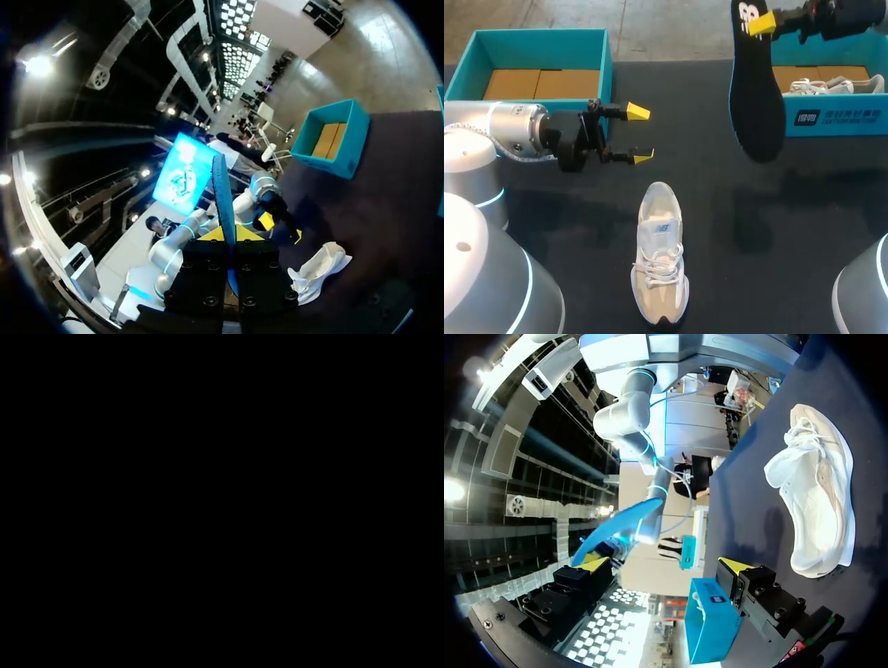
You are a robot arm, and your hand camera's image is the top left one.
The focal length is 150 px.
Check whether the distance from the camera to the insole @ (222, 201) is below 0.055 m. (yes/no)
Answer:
No
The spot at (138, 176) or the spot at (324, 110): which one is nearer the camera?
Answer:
The spot at (324, 110)
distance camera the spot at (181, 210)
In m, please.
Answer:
1.98 m
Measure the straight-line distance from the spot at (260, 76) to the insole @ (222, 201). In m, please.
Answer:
7.76 m
